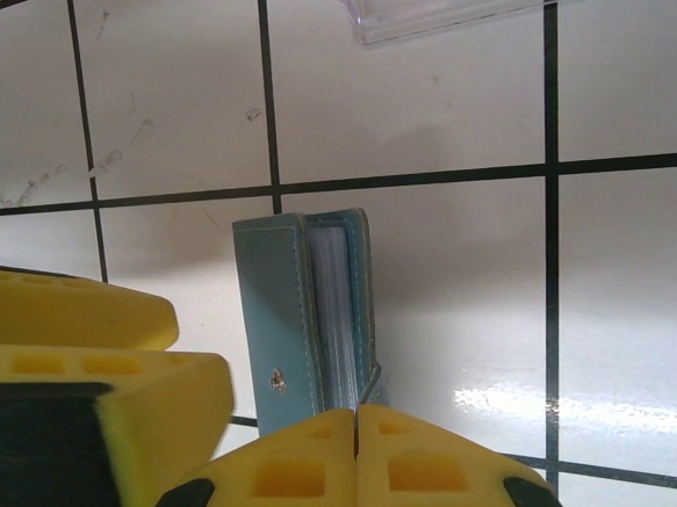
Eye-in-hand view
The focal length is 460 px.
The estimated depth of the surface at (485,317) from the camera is 156 mm.
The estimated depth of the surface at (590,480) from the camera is 149 mm.
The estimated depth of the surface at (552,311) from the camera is 148 mm.
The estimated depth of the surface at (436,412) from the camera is 167 mm.
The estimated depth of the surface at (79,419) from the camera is 69 mm.
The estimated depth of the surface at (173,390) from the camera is 85 mm.
